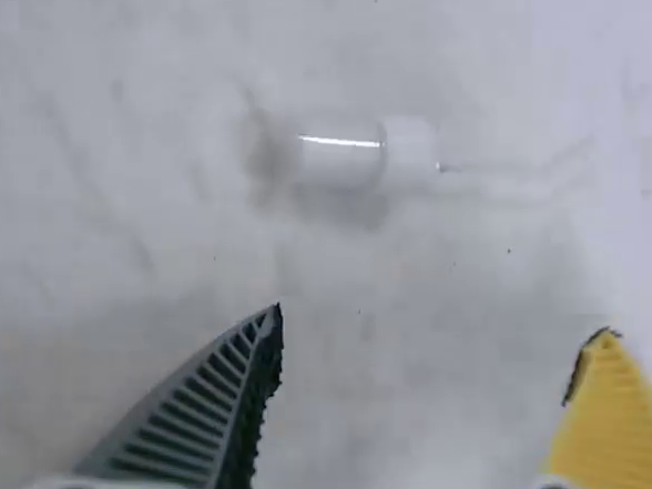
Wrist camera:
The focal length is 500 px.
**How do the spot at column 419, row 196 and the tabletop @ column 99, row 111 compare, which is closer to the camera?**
The tabletop @ column 99, row 111.

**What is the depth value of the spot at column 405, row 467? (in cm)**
Approx. 16.2 cm.

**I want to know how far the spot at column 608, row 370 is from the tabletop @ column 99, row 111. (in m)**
Approx. 0.131 m.

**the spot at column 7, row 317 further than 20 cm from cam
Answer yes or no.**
No.

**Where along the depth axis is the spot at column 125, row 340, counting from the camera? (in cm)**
Approx. 12.6 cm.

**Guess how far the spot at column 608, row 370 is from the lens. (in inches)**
Approx. 4.0 in.

